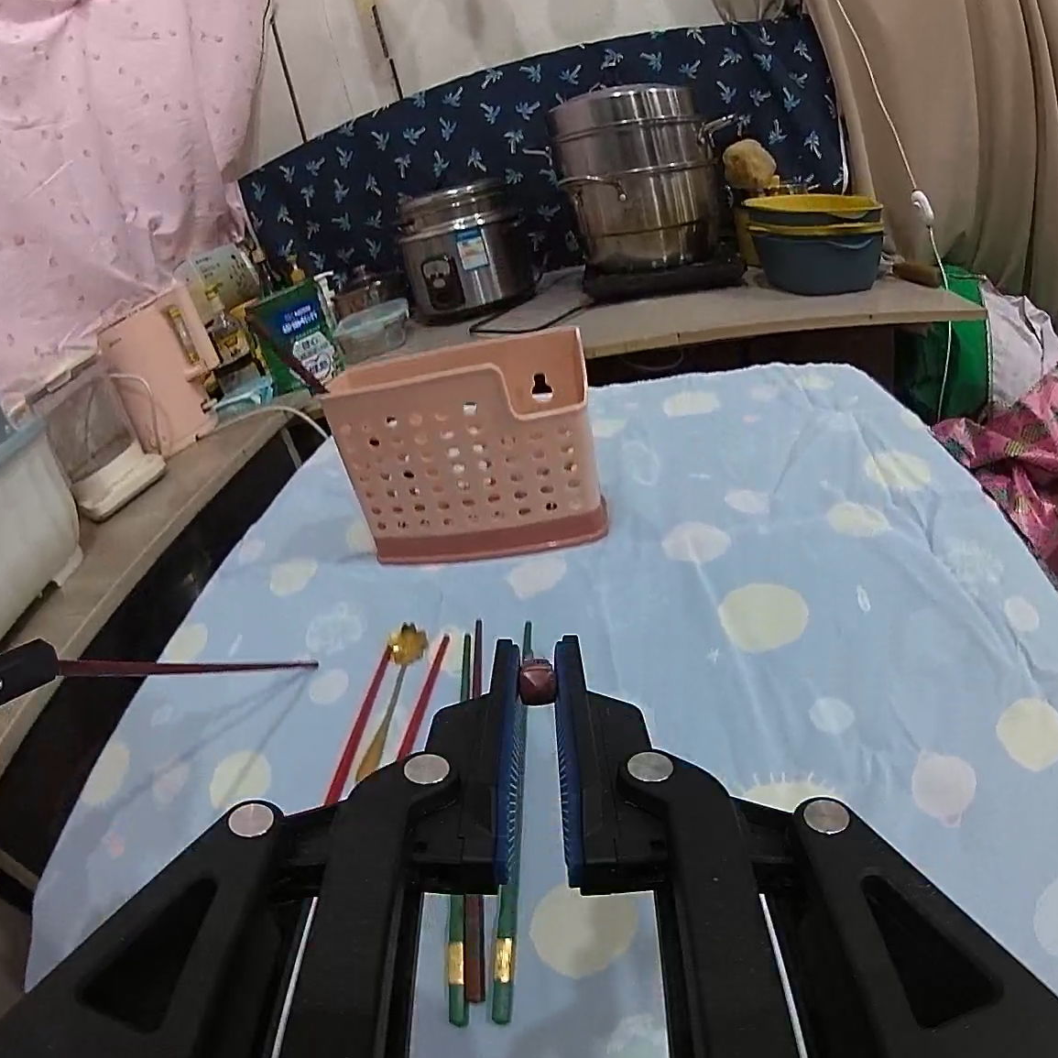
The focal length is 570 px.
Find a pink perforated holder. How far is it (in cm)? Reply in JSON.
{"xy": [467, 450], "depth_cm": 38.0}
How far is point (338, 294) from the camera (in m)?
1.18
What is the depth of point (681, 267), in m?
0.86
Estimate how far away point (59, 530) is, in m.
0.47
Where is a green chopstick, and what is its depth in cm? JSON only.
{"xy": [507, 917], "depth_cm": 20.2}
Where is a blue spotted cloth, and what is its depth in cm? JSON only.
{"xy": [324, 205], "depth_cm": 118.1}
